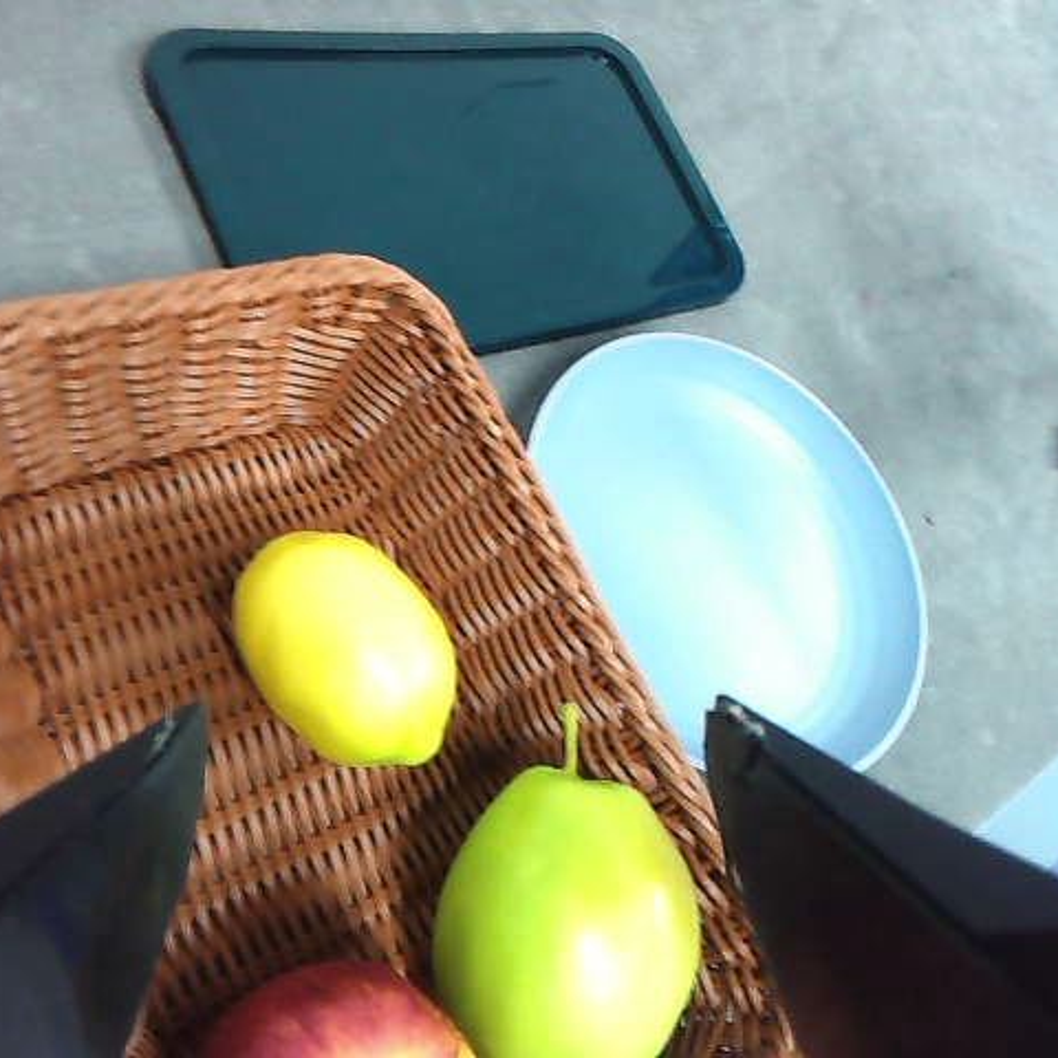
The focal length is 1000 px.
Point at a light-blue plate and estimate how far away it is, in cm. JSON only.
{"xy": [739, 530], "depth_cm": 45.2}
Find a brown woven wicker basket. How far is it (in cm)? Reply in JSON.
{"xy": [49, 479], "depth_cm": 31.7}
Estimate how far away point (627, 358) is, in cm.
44.8
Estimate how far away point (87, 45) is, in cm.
40.6
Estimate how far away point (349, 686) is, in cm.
27.8
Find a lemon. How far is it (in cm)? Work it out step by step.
Pixel: (342, 640)
Opposite edges: (254, 556), (440, 742)
Size in pixels = √((440 - 254)² + (742 - 556)²) = 263 px
Actual size ≈ 7.7 cm
Depth = focal length × actual size / size in pixels = 1000 × 7.7 / 263 = 29.3 cm
